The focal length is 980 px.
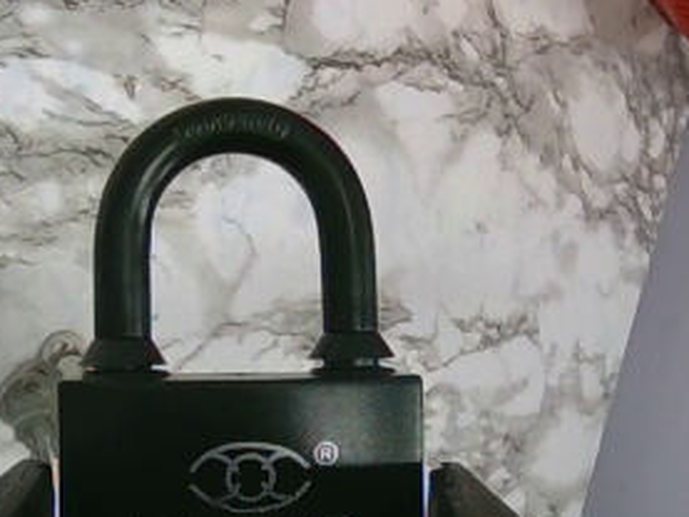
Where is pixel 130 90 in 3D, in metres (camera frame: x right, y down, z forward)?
(-0.069, -0.053, 0.316)

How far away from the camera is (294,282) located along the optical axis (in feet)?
1.316

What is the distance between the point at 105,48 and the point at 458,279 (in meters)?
0.251

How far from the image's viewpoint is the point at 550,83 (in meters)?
0.539

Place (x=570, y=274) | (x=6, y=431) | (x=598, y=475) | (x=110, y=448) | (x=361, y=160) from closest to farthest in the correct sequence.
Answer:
(x=110, y=448) → (x=6, y=431) → (x=361, y=160) → (x=570, y=274) → (x=598, y=475)

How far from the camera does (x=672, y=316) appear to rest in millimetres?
735

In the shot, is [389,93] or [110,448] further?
[389,93]

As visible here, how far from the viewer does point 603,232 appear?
25.14 inches

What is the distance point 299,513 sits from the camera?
0.125 m

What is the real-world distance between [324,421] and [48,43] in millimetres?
202

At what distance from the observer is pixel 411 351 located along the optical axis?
1.587 feet

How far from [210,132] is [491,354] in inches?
17.17

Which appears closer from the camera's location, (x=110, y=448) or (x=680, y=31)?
(x=110, y=448)

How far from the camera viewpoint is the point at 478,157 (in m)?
0.494

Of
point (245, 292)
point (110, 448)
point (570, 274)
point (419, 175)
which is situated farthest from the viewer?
point (570, 274)

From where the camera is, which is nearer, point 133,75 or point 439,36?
point 133,75

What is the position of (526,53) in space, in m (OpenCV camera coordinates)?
(0.091, -0.102, 0.511)

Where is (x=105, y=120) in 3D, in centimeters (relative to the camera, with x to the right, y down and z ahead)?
(-7.6, -4.3, 31.0)

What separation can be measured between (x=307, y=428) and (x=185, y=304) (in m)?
0.235

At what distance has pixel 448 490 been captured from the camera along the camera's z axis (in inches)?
5.04

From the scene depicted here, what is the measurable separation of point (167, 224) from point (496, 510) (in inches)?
9.36

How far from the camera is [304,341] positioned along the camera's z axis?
0.414 m

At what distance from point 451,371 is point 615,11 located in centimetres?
23.0
